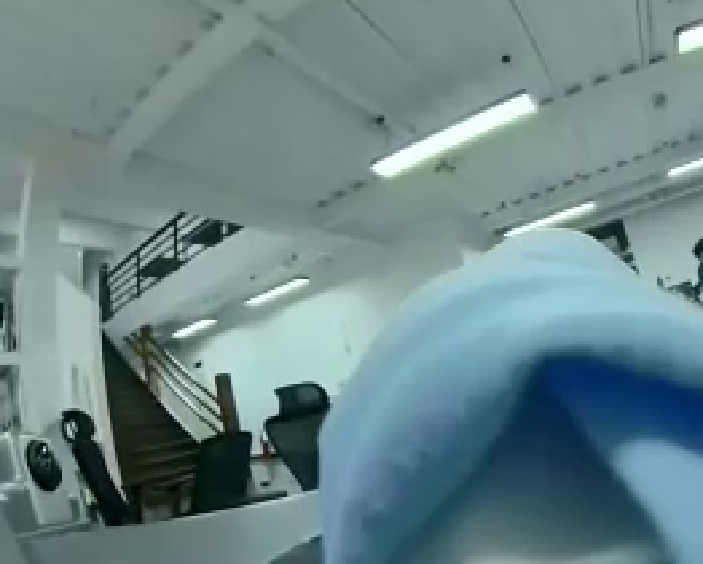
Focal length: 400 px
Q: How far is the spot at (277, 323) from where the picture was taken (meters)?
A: Its depth is about 6.053 meters.
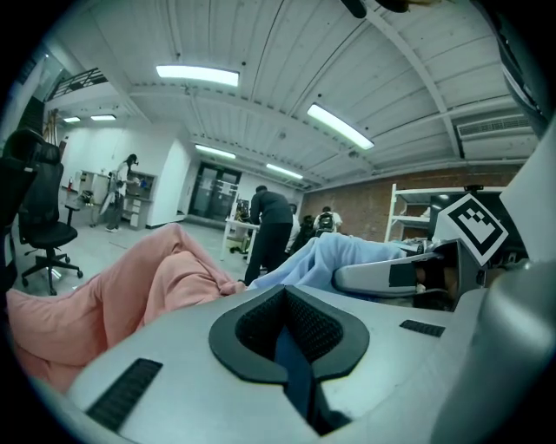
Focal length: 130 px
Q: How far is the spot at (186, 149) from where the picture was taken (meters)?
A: Its depth is about 3.225 meters.
